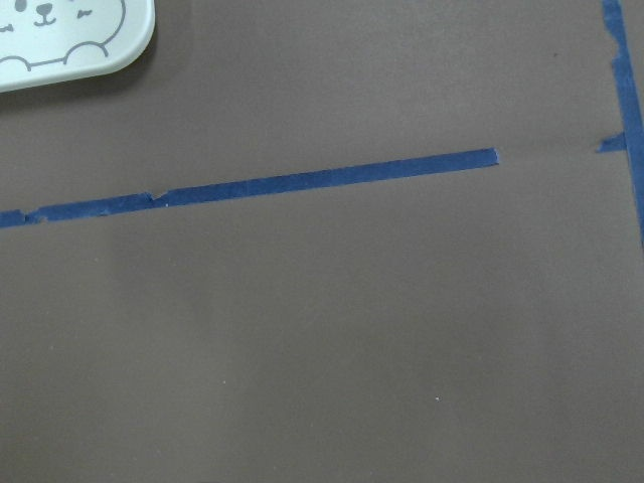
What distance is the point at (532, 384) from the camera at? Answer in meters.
Roughly 0.240 meters

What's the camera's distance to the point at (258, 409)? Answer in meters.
Roughly 0.253 meters

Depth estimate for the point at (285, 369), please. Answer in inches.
Roughly 10.0 inches

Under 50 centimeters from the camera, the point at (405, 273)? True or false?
True

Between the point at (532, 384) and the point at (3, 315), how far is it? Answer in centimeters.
Roughly 29.9 centimeters

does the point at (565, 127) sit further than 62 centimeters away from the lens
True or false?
False

